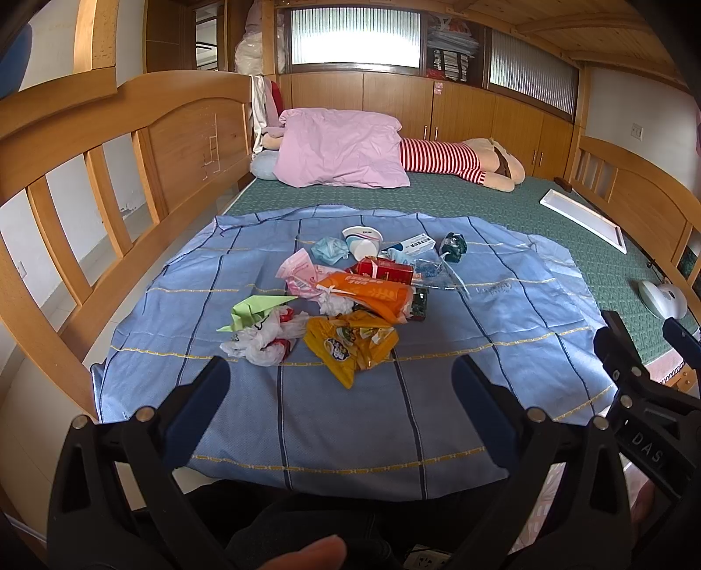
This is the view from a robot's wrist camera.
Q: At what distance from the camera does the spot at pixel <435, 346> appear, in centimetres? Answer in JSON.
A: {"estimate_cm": 39.4}
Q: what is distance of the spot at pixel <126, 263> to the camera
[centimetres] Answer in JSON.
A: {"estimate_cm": 42.4}
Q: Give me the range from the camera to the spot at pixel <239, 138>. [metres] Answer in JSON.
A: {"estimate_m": 0.912}
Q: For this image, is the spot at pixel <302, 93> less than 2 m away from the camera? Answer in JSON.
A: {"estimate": true}
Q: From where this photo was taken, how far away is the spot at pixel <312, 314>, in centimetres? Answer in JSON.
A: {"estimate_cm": 44.7}
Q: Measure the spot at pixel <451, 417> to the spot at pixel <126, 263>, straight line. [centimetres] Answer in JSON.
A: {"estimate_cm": 63.4}
